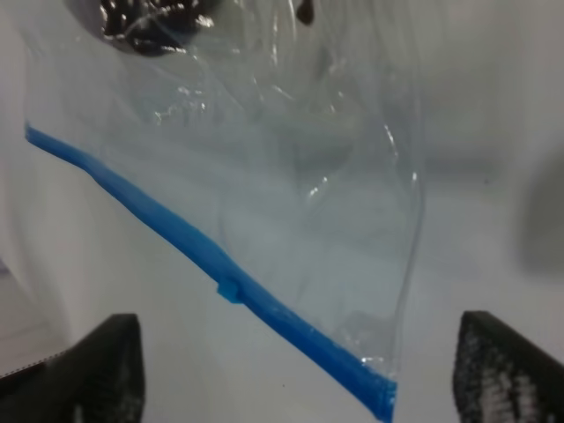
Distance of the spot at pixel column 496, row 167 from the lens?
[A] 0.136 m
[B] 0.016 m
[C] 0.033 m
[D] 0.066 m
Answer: A
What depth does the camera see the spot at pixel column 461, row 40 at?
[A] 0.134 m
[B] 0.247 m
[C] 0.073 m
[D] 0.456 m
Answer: A
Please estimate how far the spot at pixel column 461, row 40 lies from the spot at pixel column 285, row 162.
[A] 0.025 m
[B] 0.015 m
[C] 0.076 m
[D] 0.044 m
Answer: C
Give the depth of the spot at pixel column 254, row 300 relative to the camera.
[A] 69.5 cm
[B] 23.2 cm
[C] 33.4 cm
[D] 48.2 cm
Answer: B
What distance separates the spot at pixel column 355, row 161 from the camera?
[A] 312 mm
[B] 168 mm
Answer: B
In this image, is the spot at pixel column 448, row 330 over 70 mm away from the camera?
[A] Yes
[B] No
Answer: A
